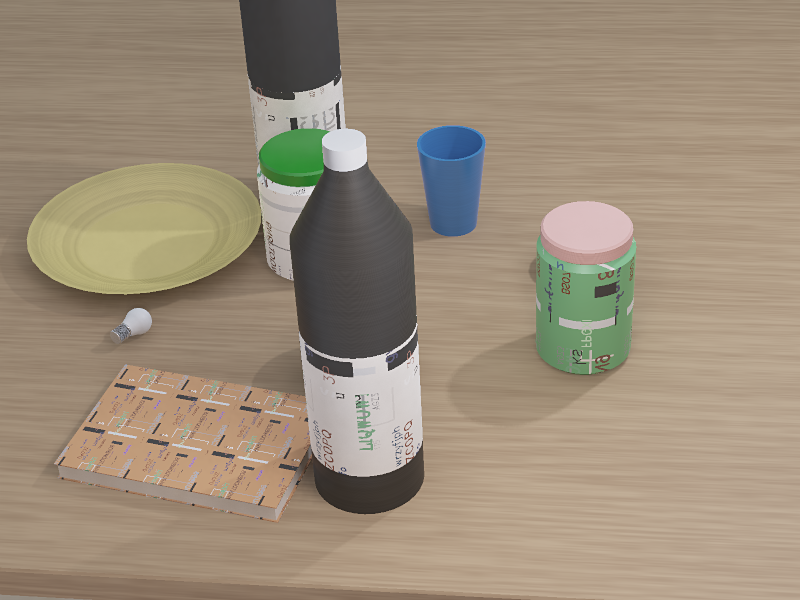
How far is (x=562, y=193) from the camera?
1572mm

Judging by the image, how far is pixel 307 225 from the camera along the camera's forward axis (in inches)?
42.97

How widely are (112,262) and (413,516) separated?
0.454 metres

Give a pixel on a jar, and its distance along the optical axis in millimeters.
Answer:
(585, 287), 1281 millimeters

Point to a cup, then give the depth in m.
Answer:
(452, 177), 1.470 m

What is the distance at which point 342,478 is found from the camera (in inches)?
47.33

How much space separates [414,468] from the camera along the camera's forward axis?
1218 mm

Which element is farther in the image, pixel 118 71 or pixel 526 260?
pixel 118 71

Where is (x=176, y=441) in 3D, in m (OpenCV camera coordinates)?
(-0.181, 0.115, 1.274)

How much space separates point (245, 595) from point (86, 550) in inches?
5.13

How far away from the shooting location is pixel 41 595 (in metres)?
1.202

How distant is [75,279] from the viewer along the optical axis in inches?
57.56

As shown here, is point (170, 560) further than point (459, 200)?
No

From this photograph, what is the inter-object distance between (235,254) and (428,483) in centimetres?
34.6

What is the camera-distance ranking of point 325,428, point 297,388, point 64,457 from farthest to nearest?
point 297,388 → point 64,457 → point 325,428

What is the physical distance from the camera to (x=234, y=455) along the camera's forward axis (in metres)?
1.257

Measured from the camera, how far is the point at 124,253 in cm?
151.5

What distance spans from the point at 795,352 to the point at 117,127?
78.1 cm

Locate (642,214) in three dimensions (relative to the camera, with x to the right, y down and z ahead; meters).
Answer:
(0.237, -0.084, 1.536)
